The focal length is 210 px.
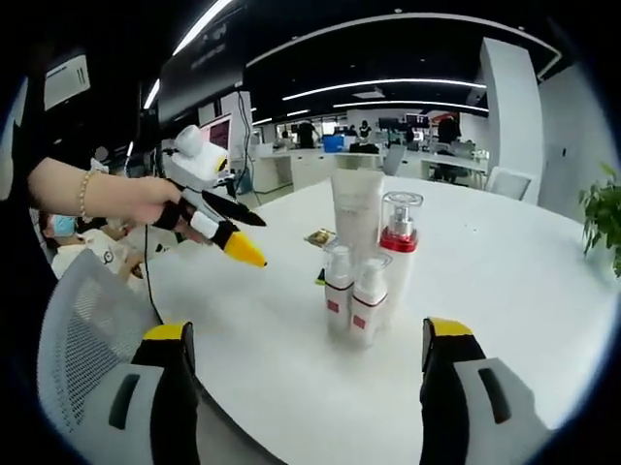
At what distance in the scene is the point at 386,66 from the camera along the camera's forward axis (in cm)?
295.7

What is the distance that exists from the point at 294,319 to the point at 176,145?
11.08 inches

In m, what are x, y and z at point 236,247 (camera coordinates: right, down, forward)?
(-0.079, 0.016, 0.217)

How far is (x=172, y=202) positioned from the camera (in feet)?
0.755

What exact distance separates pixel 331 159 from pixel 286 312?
2.633 meters

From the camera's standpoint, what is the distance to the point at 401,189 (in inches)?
31.57

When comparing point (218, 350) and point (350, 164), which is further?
point (350, 164)

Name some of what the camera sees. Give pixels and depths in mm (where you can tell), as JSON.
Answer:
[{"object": "white table", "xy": [506, 291]}, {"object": "grey mesh chair", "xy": [87, 329]}, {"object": "red collar", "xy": [398, 242], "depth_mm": 179}, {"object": "tall white tube", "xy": [357, 208], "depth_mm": 207}]

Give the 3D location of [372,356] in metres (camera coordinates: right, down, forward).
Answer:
(0.074, 0.143, 0.197)

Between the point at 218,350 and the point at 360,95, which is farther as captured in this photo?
the point at 360,95

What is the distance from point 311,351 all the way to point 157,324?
26.4 cm

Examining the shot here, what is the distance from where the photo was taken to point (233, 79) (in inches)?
18.59

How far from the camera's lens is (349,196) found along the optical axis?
0.681 ft

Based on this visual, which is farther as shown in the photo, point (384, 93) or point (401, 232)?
point (384, 93)

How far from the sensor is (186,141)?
20.1 cm

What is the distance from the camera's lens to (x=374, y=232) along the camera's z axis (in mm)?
206

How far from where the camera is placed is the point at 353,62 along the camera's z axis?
9.748ft

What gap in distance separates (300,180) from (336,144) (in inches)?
31.08
